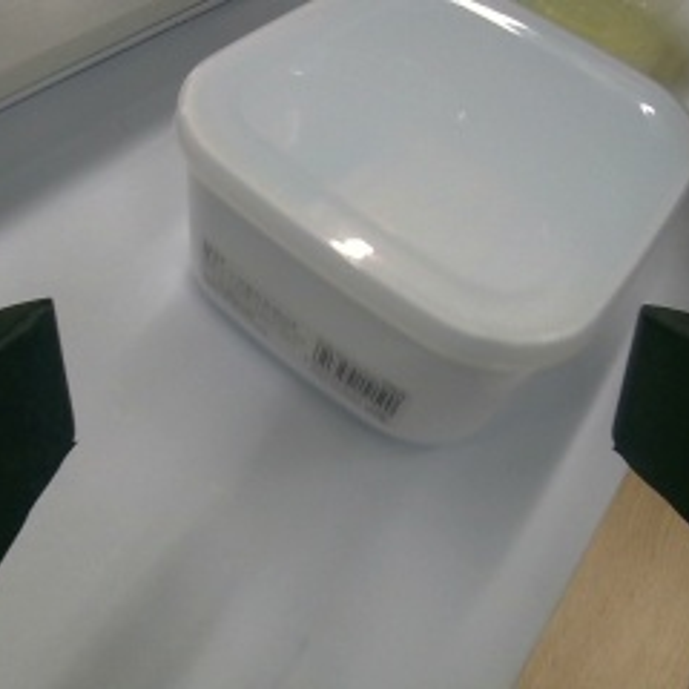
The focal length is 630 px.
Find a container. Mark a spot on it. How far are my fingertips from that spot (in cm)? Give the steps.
Where the fingertips would meet: at (357, 355), depth ≈ 11.2 cm
Container: at (443, 165), depth ≈ 14.8 cm
Forward = object depth - fingertip depth = 14.8 - 11.2 = 3.6 cm
Right of the fingertips ≈ 2.4 cm
Down from the fingertips ≈ -4.5 cm
Straight-line distance = sqrt(forward^2 + right^2 + down^2) = sqrt(3.6^2 + 2.4^2 + (-4.5)^2) = 6.2 cm
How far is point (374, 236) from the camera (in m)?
0.134
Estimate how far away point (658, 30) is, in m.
0.339
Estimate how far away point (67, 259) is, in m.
0.195
